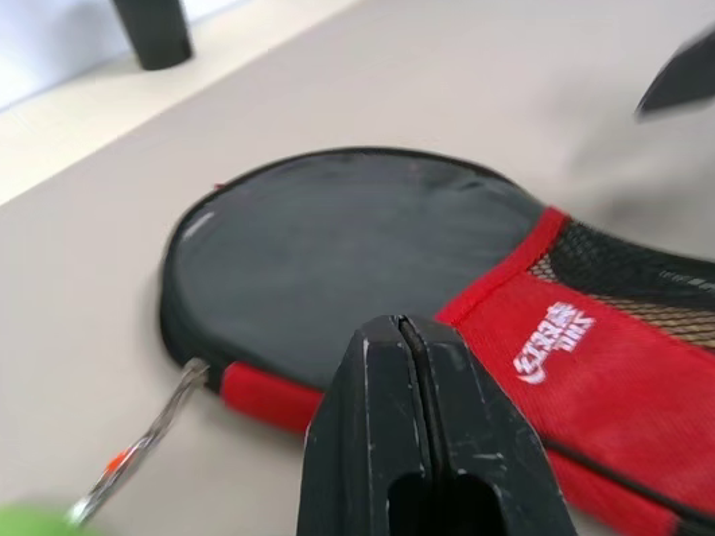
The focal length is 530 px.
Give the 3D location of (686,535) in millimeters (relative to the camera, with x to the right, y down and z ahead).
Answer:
(81, 66, 127)

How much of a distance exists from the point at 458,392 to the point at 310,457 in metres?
0.02

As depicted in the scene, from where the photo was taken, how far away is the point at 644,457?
0.14m

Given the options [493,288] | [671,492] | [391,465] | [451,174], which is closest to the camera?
[391,465]

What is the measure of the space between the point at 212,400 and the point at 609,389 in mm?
146

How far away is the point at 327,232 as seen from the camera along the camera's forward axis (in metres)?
0.26

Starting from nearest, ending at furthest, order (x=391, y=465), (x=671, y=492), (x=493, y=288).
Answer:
(x=391, y=465) → (x=671, y=492) → (x=493, y=288)

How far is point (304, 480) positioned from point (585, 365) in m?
0.12

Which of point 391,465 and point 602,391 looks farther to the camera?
point 602,391

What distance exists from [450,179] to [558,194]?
0.06m

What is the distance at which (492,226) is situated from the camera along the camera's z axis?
250mm

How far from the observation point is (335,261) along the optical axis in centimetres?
24.6

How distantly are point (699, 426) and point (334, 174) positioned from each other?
216 millimetres

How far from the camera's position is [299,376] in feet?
0.63

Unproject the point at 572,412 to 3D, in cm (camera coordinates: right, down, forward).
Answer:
(6.2, 4.1, 15.1)

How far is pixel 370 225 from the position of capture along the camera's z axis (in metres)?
0.26

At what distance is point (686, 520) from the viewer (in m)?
0.13

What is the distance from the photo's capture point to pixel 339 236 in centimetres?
26.1

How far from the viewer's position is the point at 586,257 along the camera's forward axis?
0.22m

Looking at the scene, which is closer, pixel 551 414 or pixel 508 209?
pixel 551 414

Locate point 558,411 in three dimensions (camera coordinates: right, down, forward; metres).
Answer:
(0.058, 0.041, 0.151)

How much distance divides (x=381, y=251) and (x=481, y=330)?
79mm

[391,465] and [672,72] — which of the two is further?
[672,72]
